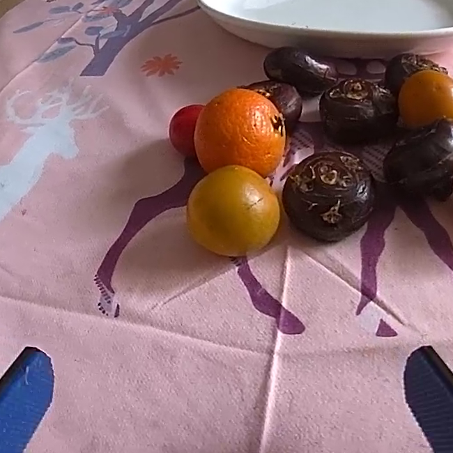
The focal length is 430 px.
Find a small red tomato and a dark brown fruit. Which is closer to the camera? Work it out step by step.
Small red tomato: pixel (181, 131), depth ≈ 21.8 cm
Dark brown fruit: pixel (328, 191), depth ≈ 17.1 cm
Compare the depths: 17.1 < 21.8
Answer: dark brown fruit
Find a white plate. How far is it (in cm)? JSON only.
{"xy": [324, 2], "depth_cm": 34.4}
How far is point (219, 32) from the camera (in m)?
0.333
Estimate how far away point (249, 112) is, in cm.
18.4
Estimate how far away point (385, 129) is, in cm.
21.0
